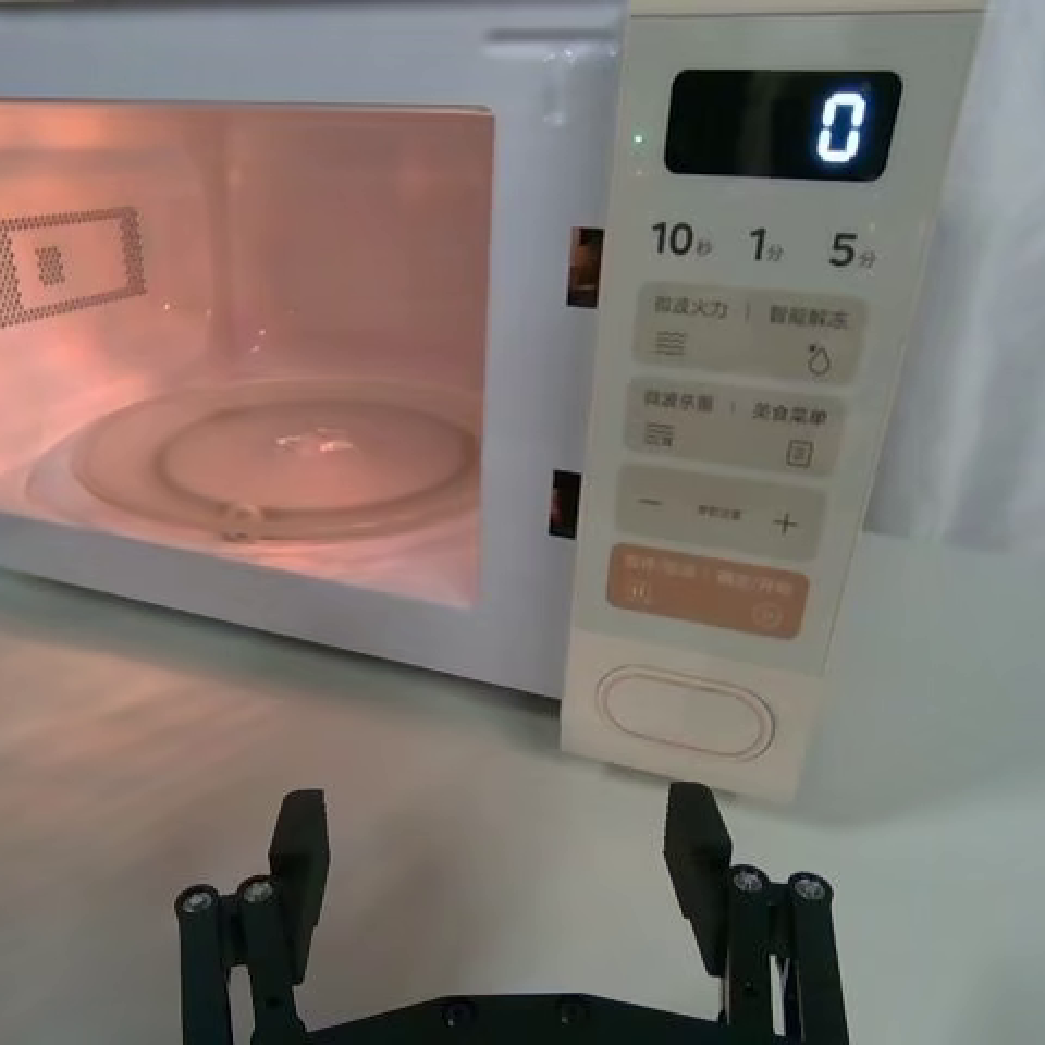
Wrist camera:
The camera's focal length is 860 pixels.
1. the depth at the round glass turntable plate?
450 millimeters
